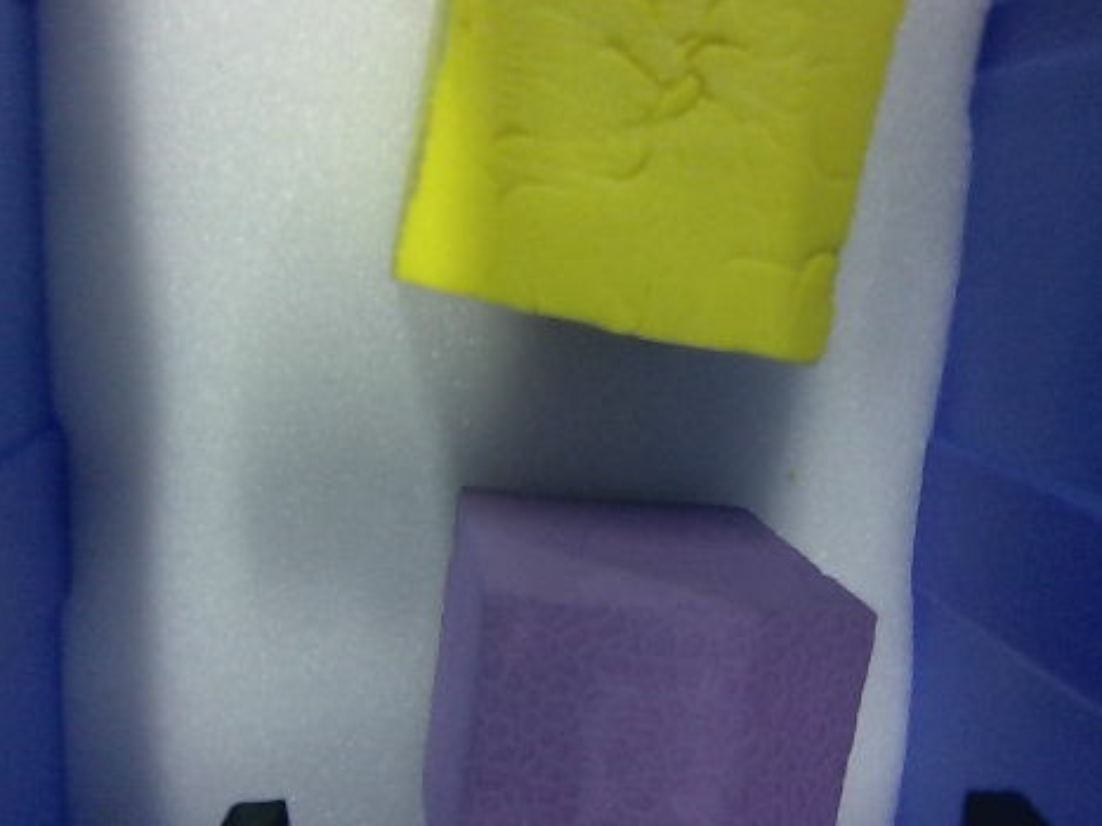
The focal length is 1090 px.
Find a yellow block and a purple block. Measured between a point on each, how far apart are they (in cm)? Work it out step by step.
Yellow block: pixel (671, 41), depth ≈ 14.6 cm
Purple block: pixel (654, 666), depth ≈ 15.9 cm
Gap in the image plane ≈ 8.6 cm
Depth gap = 15.9 - 14.6 = 1.3 cm
Distance = √(gap in the image plane² + depth gap²) = √(8.6² + 1.3²) = 8.7 cm
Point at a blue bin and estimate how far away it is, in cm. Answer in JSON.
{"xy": [1100, 553], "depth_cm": 17.5}
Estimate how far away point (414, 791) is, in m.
0.223
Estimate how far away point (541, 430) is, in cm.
21.5
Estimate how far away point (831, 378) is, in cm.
22.1
